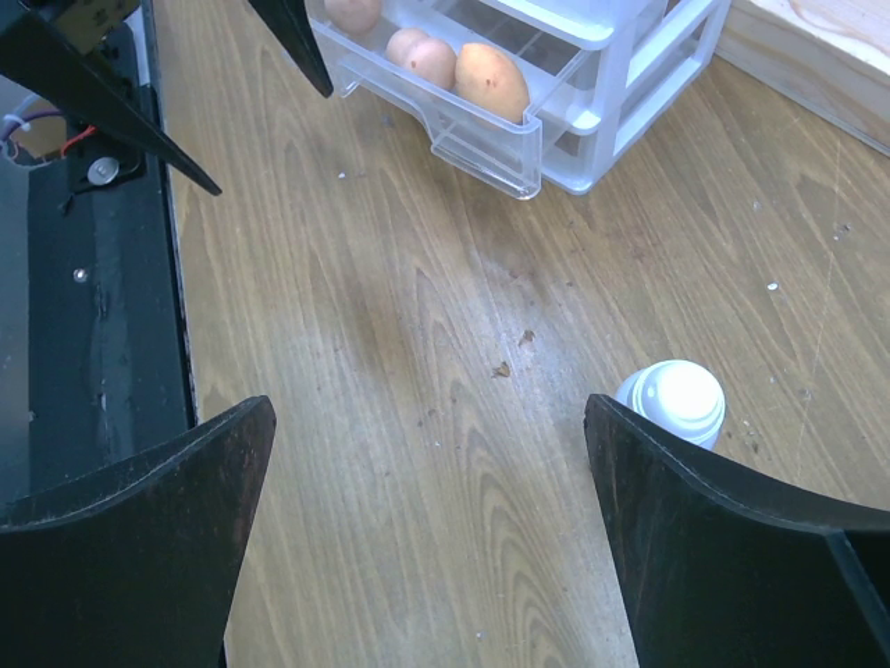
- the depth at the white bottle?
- 19.7 cm
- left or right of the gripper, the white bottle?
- right
